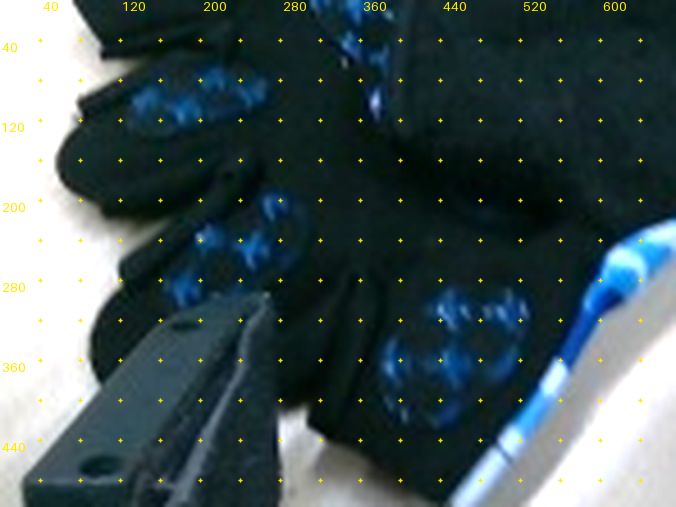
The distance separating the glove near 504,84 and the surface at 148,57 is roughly 5.1 centimeters.
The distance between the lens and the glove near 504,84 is 12.1 centimeters.
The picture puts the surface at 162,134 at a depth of 13.1 centimeters.
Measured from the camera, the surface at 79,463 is 6.8 centimeters away.
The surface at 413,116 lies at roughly 12.0 centimeters from the camera.
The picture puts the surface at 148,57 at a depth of 14.3 centimeters.
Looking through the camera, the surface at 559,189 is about 11.2 centimeters away.
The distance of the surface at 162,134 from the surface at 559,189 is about 5.1 centimeters.
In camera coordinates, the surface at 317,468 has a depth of 11.4 centimeters.
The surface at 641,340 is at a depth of 11.9 centimeters.
